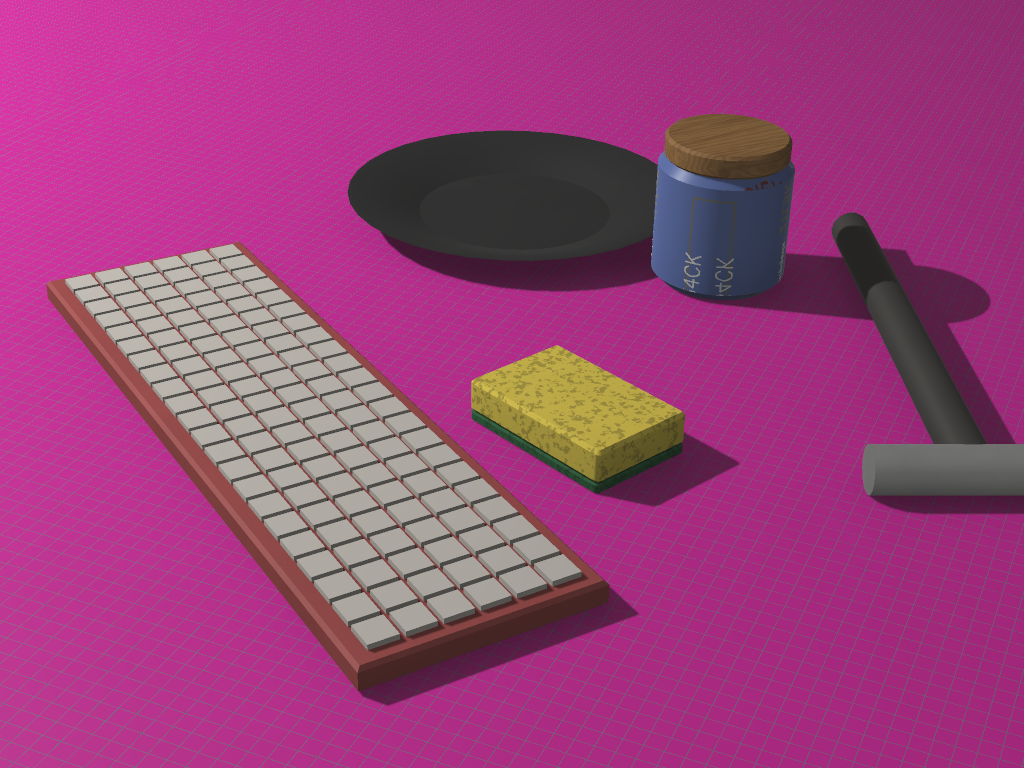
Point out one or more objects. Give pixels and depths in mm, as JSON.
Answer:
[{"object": "plate", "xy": [509, 195], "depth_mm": 1194}, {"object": "keyboard", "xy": [323, 465], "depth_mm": 848}]

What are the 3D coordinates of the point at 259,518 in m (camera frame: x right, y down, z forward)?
(-0.123, 0.065, 0.809)

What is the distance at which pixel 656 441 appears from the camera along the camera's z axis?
2.877 feet

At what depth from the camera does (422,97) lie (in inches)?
54.43

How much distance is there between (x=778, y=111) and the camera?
137.2 centimetres

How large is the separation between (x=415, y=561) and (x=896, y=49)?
3.056ft

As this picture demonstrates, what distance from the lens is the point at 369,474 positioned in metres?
0.841

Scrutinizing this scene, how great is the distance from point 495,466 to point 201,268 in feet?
0.902

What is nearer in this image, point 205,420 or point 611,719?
point 611,719

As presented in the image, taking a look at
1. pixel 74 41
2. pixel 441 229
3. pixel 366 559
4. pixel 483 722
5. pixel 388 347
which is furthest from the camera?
pixel 74 41

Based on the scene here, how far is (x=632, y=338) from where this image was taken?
3.326 feet

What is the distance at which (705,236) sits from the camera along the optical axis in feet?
3.402

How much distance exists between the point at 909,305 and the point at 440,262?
30.5 centimetres

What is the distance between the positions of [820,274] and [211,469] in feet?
1.482

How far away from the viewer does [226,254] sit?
1066 mm

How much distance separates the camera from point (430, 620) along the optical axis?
73.7cm

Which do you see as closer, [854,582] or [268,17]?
[854,582]

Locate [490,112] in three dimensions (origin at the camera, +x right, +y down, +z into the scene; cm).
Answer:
(-1.8, -22.1, 135.5)
